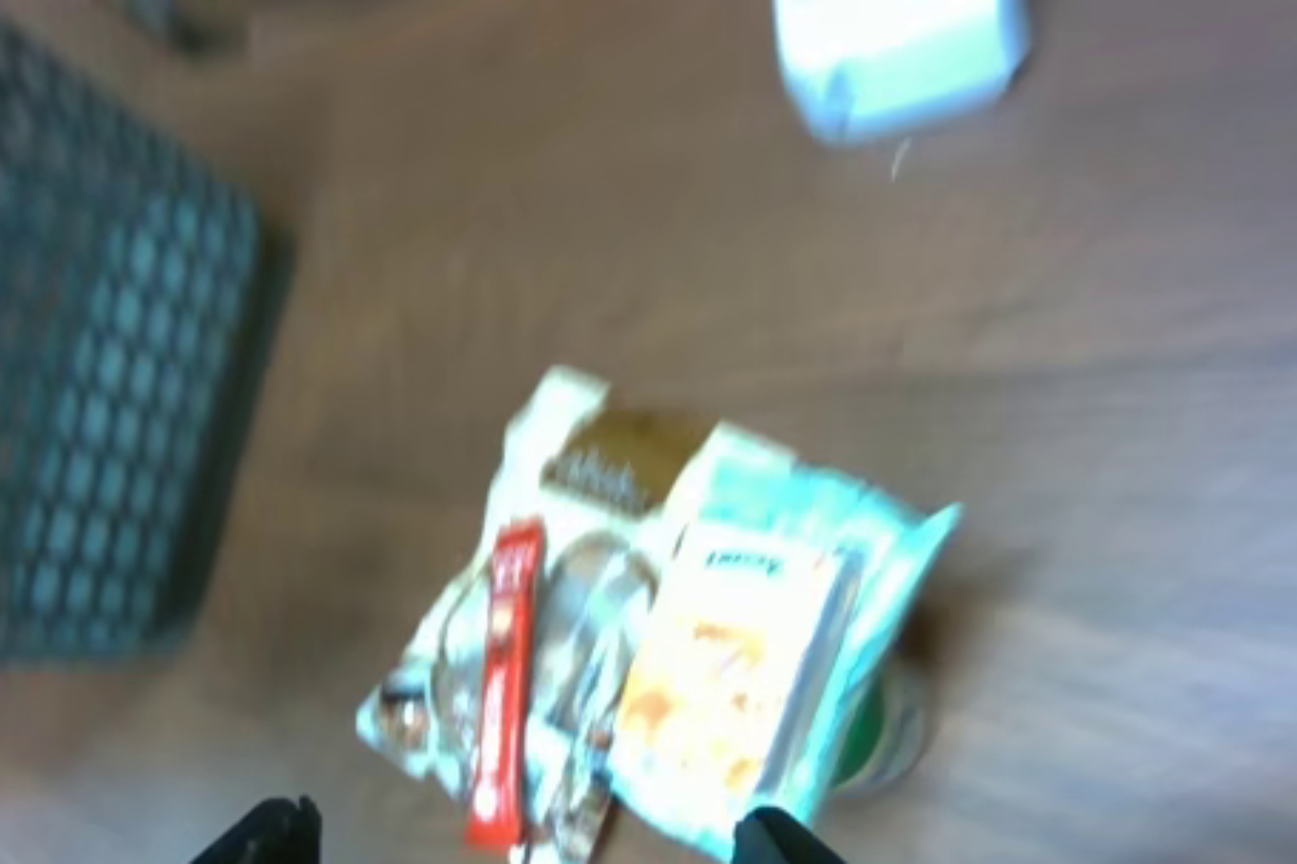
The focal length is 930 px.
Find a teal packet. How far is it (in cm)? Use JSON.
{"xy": [796, 523], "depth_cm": 29.9}
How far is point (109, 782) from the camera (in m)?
0.70
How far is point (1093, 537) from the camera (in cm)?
33.9
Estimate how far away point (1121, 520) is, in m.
0.33
